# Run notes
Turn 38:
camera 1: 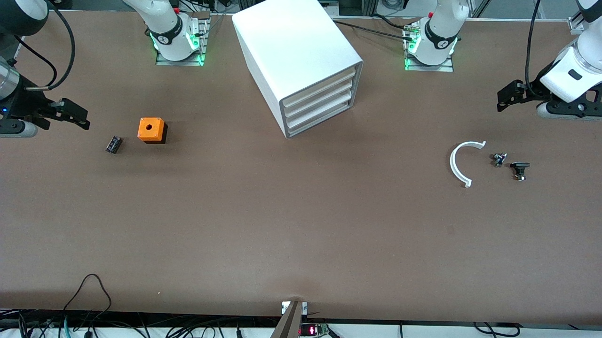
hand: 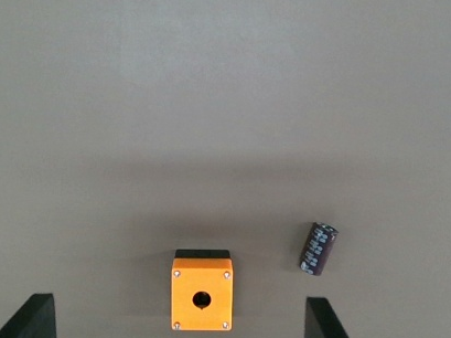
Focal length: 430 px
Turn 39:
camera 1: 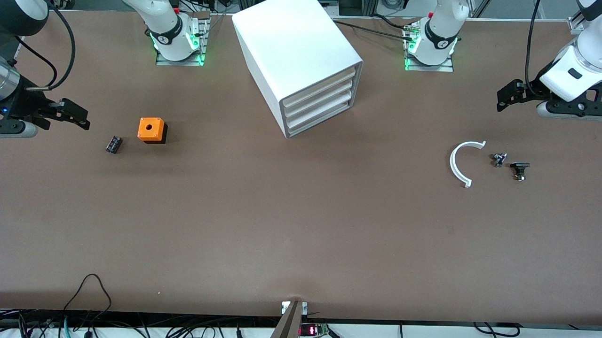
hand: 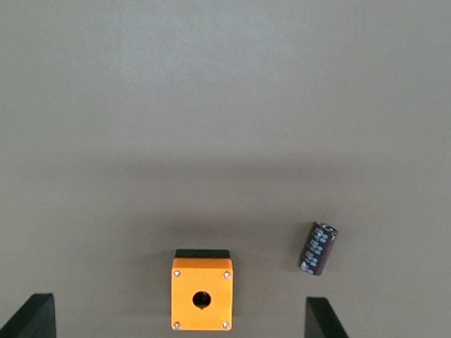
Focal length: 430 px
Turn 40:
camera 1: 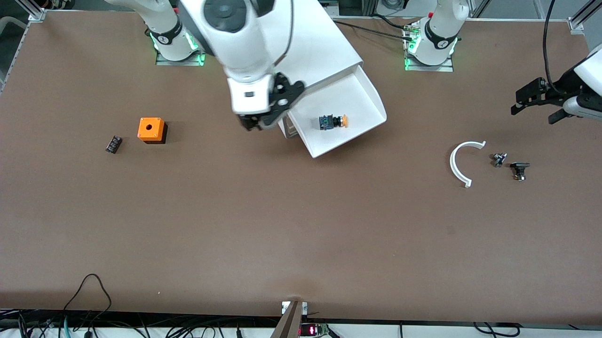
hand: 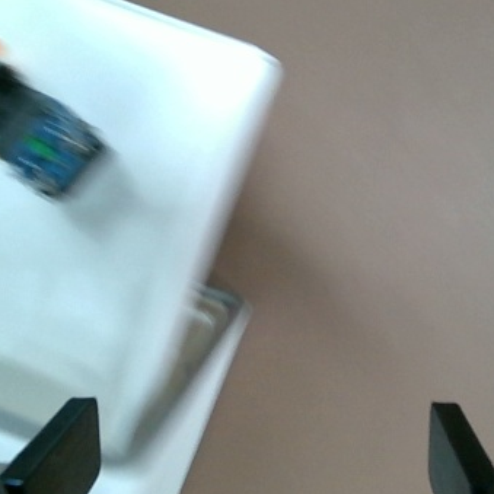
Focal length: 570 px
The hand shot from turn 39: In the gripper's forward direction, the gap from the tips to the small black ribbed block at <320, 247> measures 0.360 m.
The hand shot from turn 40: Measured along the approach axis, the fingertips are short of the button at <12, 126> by 0.098 m.
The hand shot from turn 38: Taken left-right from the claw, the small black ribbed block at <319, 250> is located 0.149 m right.
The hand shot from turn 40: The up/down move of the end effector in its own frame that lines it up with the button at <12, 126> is 0.087 m up.
